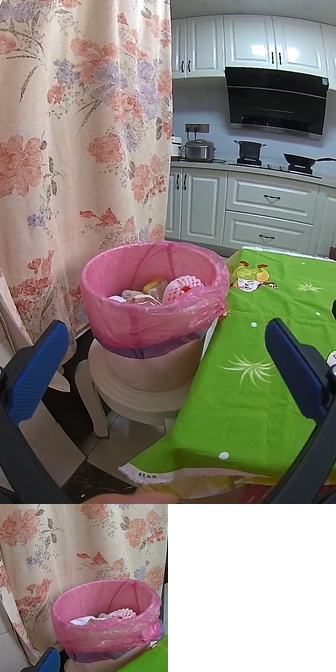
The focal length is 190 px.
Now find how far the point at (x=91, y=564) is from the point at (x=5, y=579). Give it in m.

approx. 0.268 m

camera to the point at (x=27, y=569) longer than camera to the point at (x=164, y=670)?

yep

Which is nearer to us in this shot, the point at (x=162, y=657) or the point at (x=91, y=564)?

the point at (x=162, y=657)

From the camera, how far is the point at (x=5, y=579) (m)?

approx. 0.457 m

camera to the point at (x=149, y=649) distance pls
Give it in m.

approx. 0.343 m

